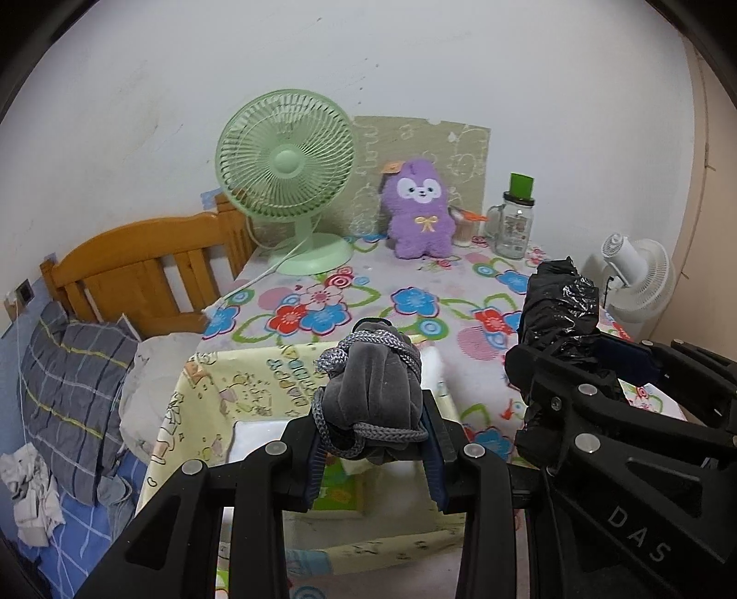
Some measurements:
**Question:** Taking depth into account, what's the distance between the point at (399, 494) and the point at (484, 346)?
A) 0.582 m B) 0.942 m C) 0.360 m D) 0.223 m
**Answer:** D)

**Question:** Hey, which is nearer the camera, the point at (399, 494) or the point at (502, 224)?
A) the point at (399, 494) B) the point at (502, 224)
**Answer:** A)

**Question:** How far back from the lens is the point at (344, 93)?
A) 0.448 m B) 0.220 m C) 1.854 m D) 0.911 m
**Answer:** A)

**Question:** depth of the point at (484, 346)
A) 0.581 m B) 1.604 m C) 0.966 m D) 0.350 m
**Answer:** D)

